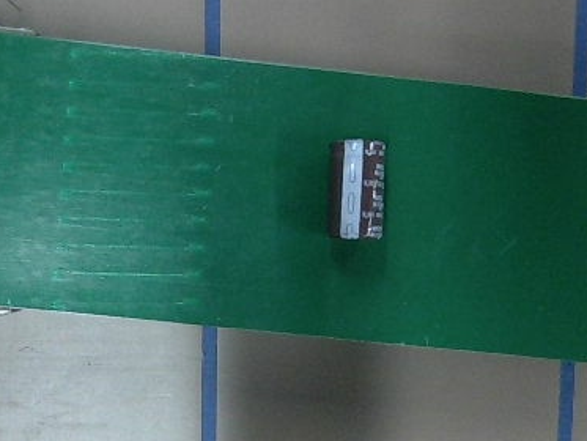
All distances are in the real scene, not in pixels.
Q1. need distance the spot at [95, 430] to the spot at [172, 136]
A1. 20.7 centimetres

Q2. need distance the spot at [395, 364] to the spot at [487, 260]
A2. 10.7 centimetres

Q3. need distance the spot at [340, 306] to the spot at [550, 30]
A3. 24.1 centimetres

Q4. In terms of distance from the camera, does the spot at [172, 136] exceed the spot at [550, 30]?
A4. no

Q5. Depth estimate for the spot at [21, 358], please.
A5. 46.4 centimetres

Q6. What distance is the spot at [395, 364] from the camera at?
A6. 48.9 centimetres

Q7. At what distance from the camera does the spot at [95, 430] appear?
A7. 46.9 centimetres

